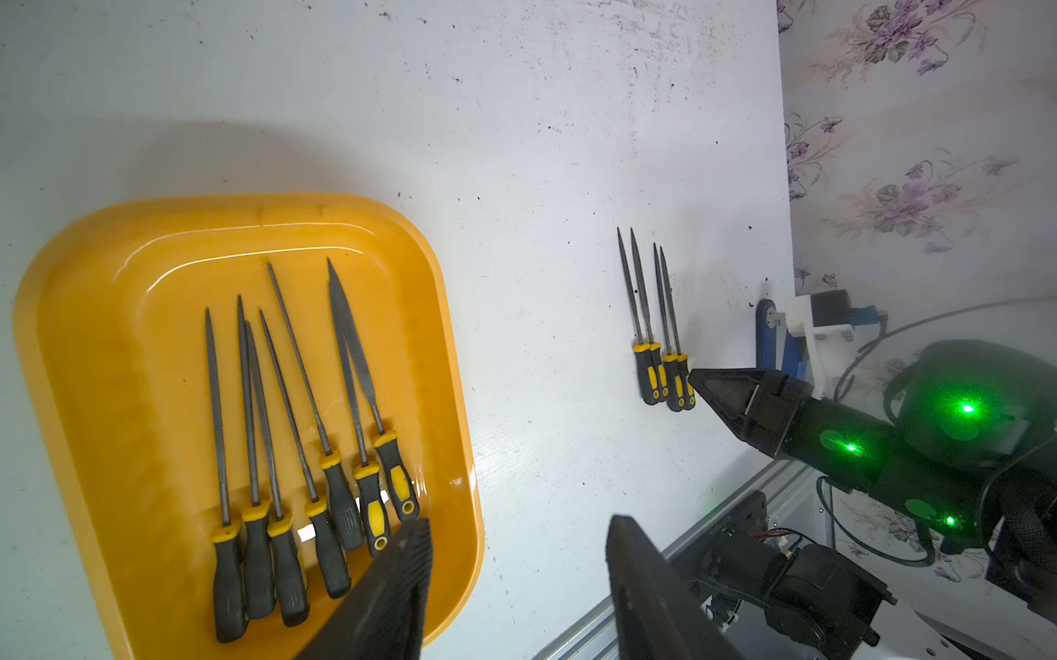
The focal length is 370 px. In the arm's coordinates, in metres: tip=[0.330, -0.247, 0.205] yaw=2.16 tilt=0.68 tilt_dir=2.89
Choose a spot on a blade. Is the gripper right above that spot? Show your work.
Blade: pixel (618, 227)
Where the gripper would land: (379, 394)
Offset right in the image ≈ 0.231 m
Offset up in the image ≈ 0.133 m
Image right, in the arm's axes = (cos(yaw), sin(yaw)) = (cos(2.16), sin(2.16)) = (-0.556, 0.831)
Image up, in the arm's axes = (-sin(yaw), cos(yaw)) = (-0.831, -0.556)
Move = offset right × image right + offset up × image up = 0.231 × (-0.556, 0.831) + 0.133 × (-0.831, -0.556) = (-0.239, 0.118) m
New position = tip + move = (0.330, -0.247) + (-0.239, 0.118) = (0.091, -0.129) m
Length of the move = √((-0.239)² + 0.118²) = 0.267 m
Lined up (within 0.02 m)? 0.267 ≥ 0.02, so no
